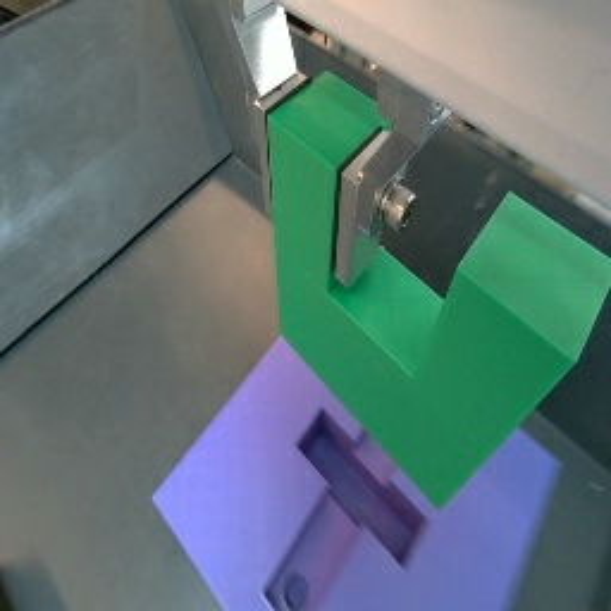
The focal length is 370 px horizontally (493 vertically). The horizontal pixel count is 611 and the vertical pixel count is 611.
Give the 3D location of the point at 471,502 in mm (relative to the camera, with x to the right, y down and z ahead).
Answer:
(132, 114, 284)

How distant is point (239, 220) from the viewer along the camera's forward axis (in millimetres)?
480

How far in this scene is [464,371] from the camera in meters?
0.110

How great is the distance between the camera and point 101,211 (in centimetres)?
44.2

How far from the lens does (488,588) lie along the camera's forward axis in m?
0.259

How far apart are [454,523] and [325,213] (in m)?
0.238

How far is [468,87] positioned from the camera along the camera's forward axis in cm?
6.6

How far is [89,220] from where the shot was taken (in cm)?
43.6

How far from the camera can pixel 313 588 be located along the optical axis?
10.91 inches

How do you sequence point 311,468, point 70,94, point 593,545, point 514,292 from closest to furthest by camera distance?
point 514,292
point 311,468
point 593,545
point 70,94

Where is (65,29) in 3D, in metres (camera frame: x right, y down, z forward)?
(-0.269, -0.239, 0.426)

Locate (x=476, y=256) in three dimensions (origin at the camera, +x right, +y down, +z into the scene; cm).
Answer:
(4.5, -0.9, 9.5)

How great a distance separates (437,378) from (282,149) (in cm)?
7.6

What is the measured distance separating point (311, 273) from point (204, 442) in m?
0.199

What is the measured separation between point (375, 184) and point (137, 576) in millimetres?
321

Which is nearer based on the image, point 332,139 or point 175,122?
point 332,139

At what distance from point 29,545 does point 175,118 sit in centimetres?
38.8

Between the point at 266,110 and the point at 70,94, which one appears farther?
the point at 70,94

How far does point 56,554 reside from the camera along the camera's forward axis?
31.5cm

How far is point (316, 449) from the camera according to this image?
1.101 ft

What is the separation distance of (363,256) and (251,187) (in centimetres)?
39.9

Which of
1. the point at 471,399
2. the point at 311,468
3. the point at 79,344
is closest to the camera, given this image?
the point at 471,399

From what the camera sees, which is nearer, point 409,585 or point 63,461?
point 409,585
